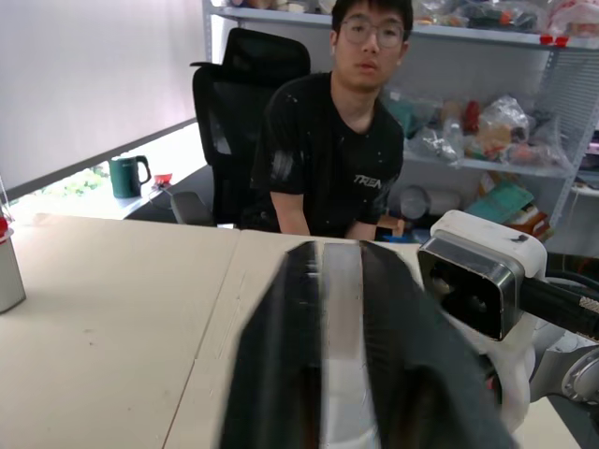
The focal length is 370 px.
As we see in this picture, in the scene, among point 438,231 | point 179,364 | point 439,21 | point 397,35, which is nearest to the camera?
point 438,231

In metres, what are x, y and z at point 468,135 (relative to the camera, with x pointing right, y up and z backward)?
(0.694, 0.380, -1.501)

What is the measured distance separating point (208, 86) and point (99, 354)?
34.67 inches

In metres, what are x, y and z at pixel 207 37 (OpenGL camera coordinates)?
(-0.354, 0.738, -1.418)

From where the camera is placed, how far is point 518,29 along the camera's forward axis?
129.3 centimetres

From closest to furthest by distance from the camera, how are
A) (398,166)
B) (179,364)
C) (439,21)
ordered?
(179,364)
(398,166)
(439,21)

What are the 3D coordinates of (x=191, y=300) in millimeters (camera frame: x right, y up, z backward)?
(-138, -94, -476)

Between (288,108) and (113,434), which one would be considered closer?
(113,434)

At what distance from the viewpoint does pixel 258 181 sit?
90.3 cm

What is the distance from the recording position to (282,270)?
8.9cm

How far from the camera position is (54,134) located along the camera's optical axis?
0.938 meters

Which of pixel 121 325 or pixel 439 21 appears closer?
pixel 121 325

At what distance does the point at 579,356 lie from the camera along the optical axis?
0.225 m

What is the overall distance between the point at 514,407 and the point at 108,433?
31.0cm

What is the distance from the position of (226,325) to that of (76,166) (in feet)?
2.758

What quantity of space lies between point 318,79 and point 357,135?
0.159m

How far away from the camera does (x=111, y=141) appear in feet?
3.791

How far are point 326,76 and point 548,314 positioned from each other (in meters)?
0.837

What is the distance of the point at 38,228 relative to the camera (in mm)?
589

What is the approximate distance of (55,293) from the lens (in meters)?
0.455

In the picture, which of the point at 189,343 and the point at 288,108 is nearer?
the point at 189,343

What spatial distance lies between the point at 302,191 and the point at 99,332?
58.4 centimetres

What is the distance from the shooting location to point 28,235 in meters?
0.568
